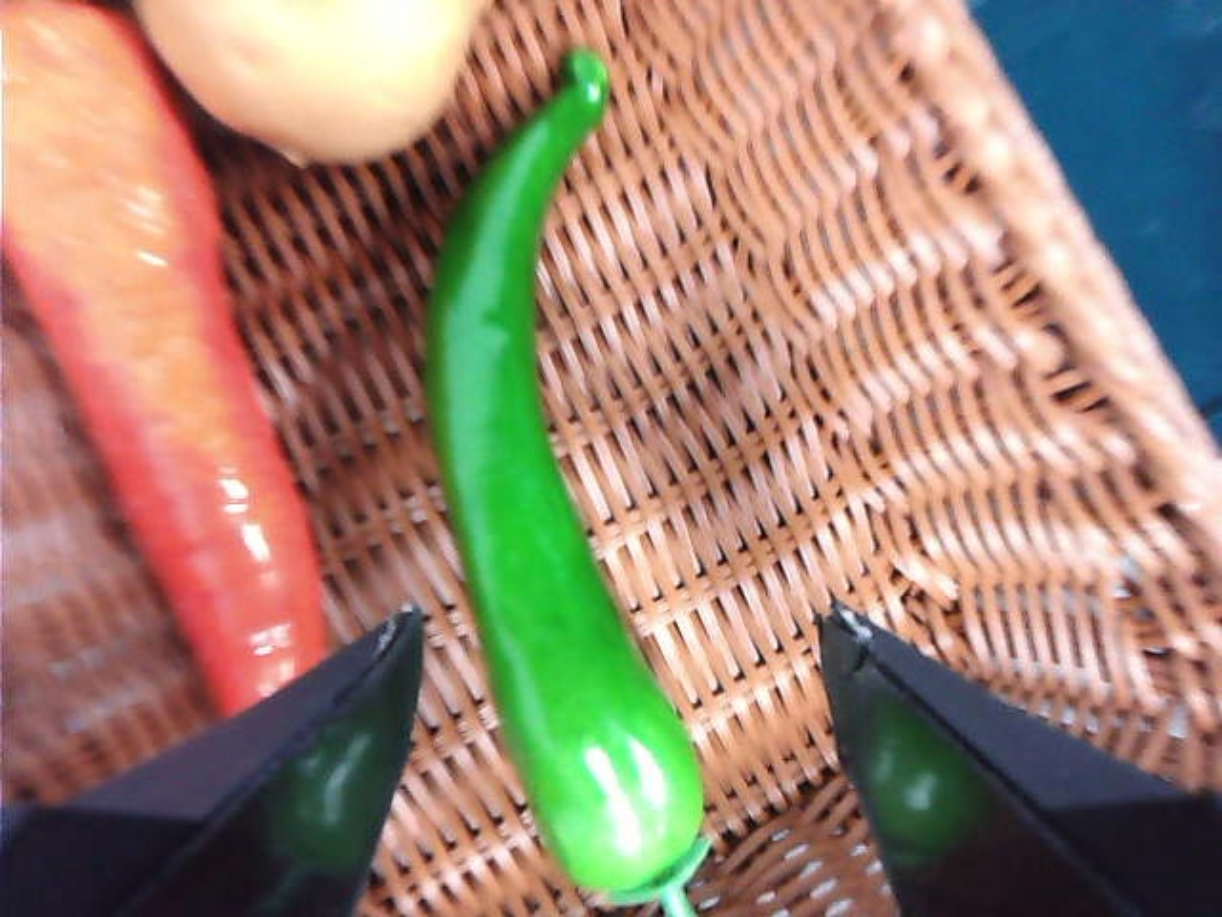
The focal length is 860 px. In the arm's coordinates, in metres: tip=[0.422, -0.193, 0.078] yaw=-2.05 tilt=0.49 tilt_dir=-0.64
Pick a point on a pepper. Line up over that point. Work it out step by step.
Pepper: at (526, 554)
Where the gripper would land: (614, 625)
Error right in the image ≈ -0.015 m
Error up in the image ≈ 0.012 m
Image right, in the arm's axes = (cos(yaw), sin(yaw)) = (cos(-2.05), sin(-2.05)) = (-0.461, -0.887)
Image up, in the arm's axes = (-sin(yaw), cos(yaw)) = (0.887, -0.461)
Move = error right * image right + error up * image up = -0.015 * (-0.461, -0.887) + 0.012 * (0.887, -0.461) = (0.018, 0.008) m
Goal = tip + move = (0.422, -0.193) + (0.018, 0.008) = (0.440, -0.185) m
Length of the move = sqrt(0.018^2 + 0.008^2) = 0.01970 m
Lined up before the move (within 0.02 m)? 0.01970 < 0.02, so yes
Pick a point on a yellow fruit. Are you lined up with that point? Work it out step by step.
Yellow fruit: at (316, 65)
Where the gripper would land: (614, 625)
Error right in the image ≈ -0.051 m
Error up in the image ≈ 0.096 m
Image right, in the arm's axes = (cos(yaw), sin(yaw)) = (cos(-2.05), sin(-2.05)) = (-0.461, -0.887)
Image up, in the arm's axes = (-sin(yaw), cos(yaw)) = (0.887, -0.461)
Move = error right * image right + error up * image up = -0.051 * (-0.461, -0.887) + 0.096 * (0.887, -0.461) = (0.109, 0.001) m
Goal = tip + move = (0.422, -0.193) + (0.109, 0.001) = (0.531, -0.192) m
Length of the move = sqrt(0.109^2 + 0.001^2) = 0.109 m
Lined up (within 0.02 m)? 0.109 >= 0.02, so no
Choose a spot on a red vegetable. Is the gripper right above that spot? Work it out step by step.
Red vegetable: at (163, 383)
Where the gripper would land: (614, 625)
Error right in the image ≈ -0.078 m
Error up in the image ≈ 0.043 m
Image right, in the arm's axes = (cos(yaw), sin(yaw)) = (cos(-2.05), sin(-2.05)) = (-0.461, -0.887)
Image up, in the arm's axes = (-sin(yaw), cos(yaw)) = (0.887, -0.461)
Move = error right * image right + error up * image up = -0.078 * (-0.461, -0.887) + 0.043 * (0.887, -0.461) = (0.074, 0.049) m
Goal = tip + move = (0.422, -0.193) + (0.074, 0.049) = (0.496, -0.144) m
Length of the move = sqrt(0.074^2 + 0.049^2) = 0.089 m
Lined up (within 0.02 m)? 0.089 >= 0.02, so no
